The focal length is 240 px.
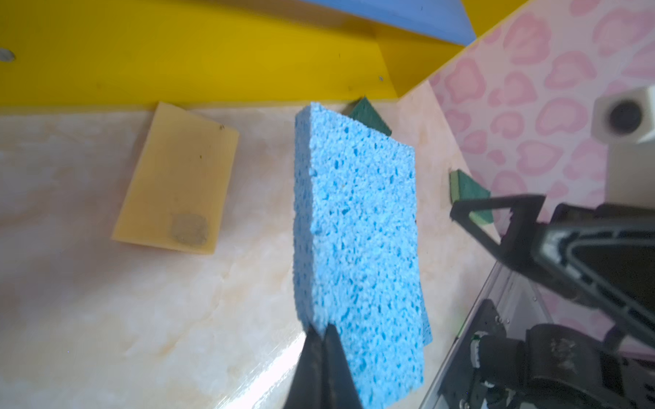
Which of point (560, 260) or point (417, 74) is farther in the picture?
point (417, 74)

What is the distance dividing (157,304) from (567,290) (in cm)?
30.8

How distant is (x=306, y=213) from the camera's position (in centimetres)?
9.4

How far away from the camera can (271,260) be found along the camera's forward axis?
25.0 centimetres

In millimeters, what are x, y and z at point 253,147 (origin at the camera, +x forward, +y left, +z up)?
(267, 83, 59)

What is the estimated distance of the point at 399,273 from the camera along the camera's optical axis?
0.408 feet

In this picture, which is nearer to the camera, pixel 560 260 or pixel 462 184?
pixel 560 260

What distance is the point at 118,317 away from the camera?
0.176 metres

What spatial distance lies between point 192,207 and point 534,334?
17.23 inches

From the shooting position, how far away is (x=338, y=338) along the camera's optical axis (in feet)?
0.280

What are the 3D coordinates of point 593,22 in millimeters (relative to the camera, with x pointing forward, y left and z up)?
(409, -437, 281)

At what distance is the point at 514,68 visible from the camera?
0.492 m

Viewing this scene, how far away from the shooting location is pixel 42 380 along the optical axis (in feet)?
0.490

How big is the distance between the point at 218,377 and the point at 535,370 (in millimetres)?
355

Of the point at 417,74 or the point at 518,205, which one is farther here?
the point at 417,74

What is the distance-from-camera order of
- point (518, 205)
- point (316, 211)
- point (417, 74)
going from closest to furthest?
point (316, 211) → point (518, 205) → point (417, 74)

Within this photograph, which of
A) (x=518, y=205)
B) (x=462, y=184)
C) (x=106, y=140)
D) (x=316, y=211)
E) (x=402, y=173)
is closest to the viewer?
(x=316, y=211)

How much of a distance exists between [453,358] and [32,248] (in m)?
0.471

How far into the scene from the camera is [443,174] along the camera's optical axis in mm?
489

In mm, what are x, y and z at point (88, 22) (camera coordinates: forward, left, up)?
(194, 200, 143)

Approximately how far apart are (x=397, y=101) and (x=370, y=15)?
25.6cm

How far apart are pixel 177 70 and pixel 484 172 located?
2.080ft

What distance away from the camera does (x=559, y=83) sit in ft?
1.514
